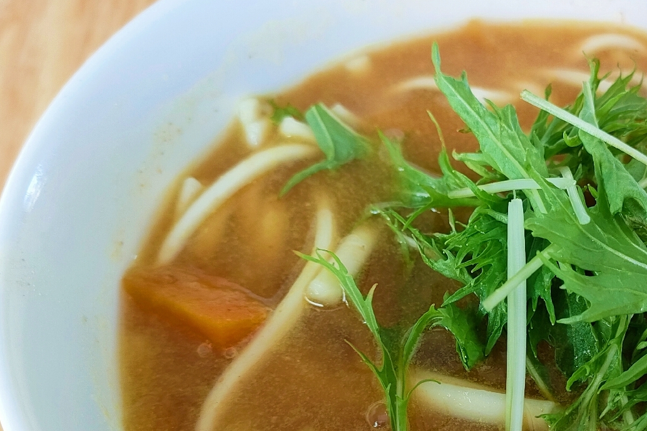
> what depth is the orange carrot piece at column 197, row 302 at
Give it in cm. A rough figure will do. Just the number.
20
